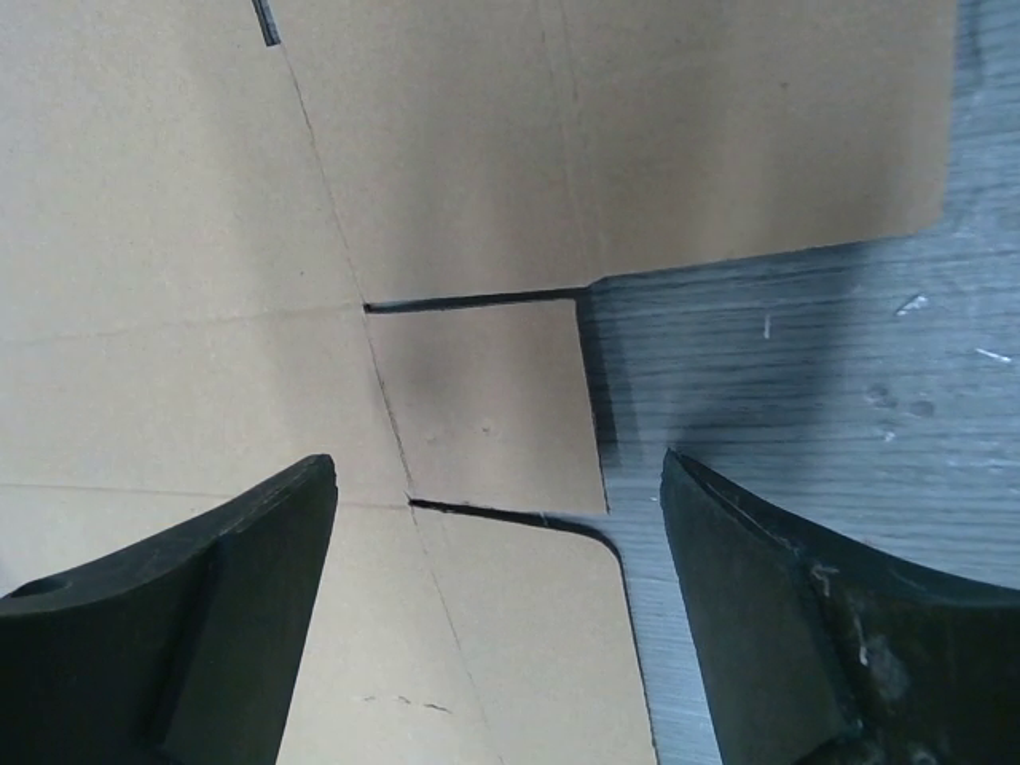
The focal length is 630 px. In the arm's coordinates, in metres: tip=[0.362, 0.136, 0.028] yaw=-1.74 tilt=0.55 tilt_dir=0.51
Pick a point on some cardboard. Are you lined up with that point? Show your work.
Cardboard: at (483, 383)
Where the gripper would land: (508, 443)
Gap right in the picture ≈ -0.008 m
Gap up in the picture ≈ 0.014 m
Picture right, in the arm's axes = (cos(yaw), sin(yaw)) = (cos(-1.74), sin(-1.74)) = (-0.168, -0.986)
Picture up, in the arm's axes = (-sin(yaw), cos(yaw)) = (0.986, -0.168)
Move = gap right × picture right + gap up × picture up = -0.008 × (-0.168, -0.986) + 0.014 × (0.986, -0.168) = (0.015, 0.006) m
Goal = tip + move = (0.362, 0.136) + (0.015, 0.006) = (0.377, 0.142) m
Length of the move = √(0.015² + 0.006²) = 0.016 m
Lined up (within 0.02 m)? 0.016 < 0.02, so yes
